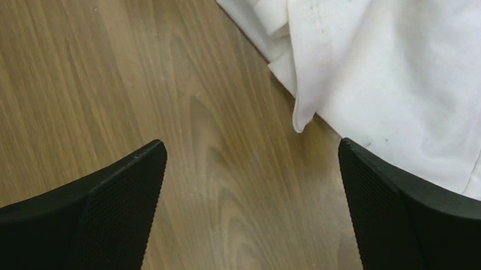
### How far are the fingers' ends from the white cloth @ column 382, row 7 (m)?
~0.118 m

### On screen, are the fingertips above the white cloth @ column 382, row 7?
no

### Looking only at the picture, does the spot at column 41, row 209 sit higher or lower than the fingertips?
lower

